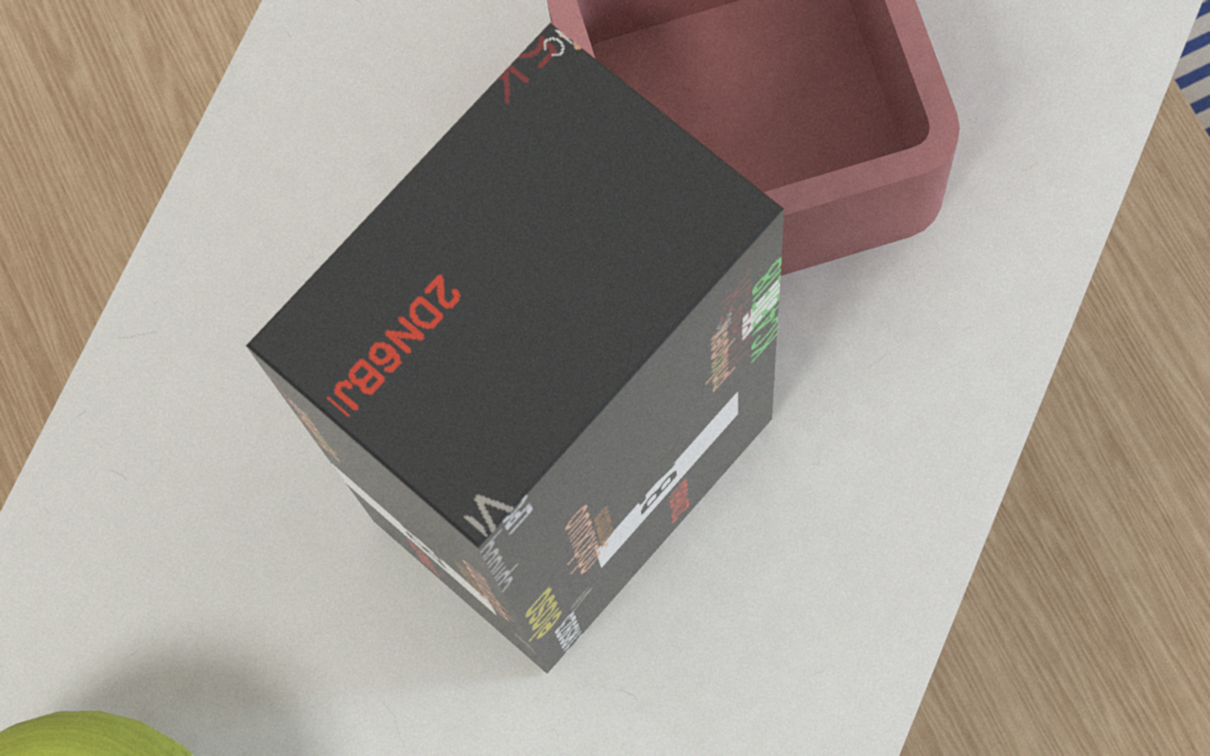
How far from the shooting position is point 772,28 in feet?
2.19

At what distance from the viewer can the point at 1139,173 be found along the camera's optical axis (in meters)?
1.16

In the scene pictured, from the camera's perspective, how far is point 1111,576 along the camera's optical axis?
110.6 centimetres

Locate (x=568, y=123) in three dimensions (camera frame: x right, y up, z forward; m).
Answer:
(-0.008, 0.053, 0.480)

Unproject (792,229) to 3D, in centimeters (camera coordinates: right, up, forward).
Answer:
(5.0, 4.0, 61.4)

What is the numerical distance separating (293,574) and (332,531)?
16 mm

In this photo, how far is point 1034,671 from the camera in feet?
3.60

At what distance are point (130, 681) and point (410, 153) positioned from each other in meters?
0.17

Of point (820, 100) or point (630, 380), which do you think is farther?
point (820, 100)

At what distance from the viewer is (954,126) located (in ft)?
1.99

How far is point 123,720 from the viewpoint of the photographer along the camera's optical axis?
577mm

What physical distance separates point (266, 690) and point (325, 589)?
0.105ft

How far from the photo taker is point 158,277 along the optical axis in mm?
660

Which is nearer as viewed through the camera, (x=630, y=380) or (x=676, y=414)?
(x=630, y=380)

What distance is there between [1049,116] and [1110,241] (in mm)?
509

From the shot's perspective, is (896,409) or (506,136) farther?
(896,409)

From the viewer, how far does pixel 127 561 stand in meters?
0.64

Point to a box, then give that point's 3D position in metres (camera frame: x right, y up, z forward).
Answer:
[541, 344], at (-0.013, 0.007, 0.467)
